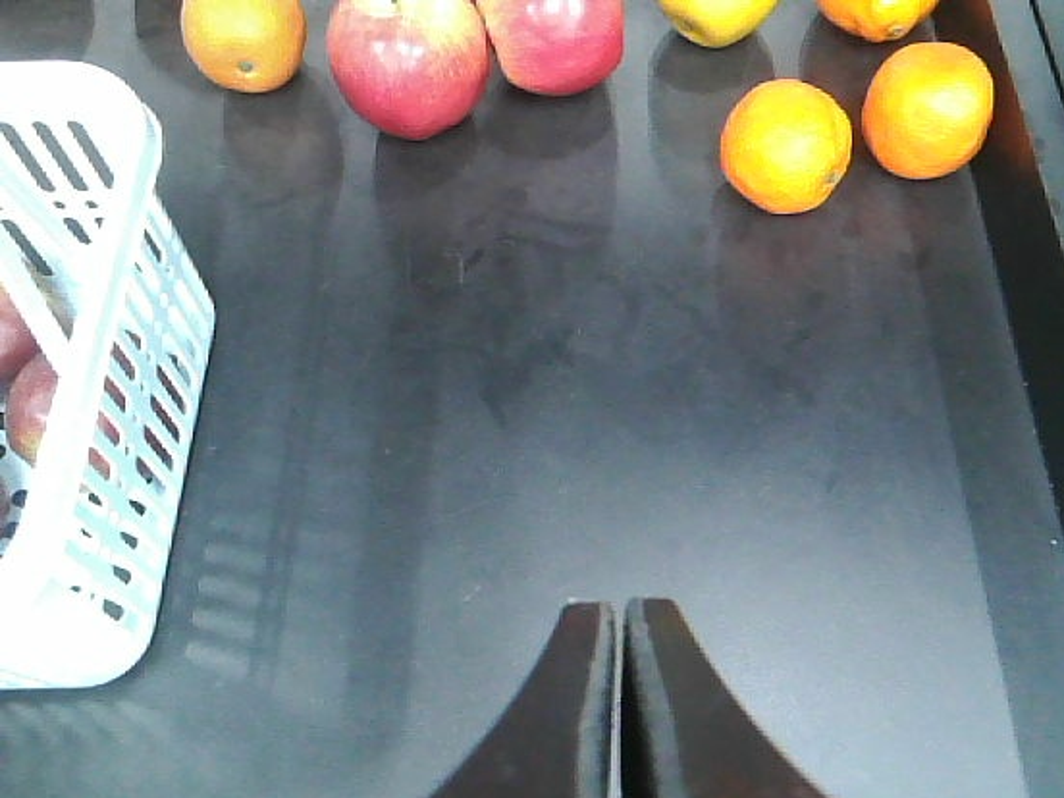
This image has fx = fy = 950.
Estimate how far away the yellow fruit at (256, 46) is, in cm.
56.8
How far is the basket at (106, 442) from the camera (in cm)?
43.2
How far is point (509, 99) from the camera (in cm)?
63.4
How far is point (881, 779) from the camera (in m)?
0.437
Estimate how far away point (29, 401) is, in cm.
45.2
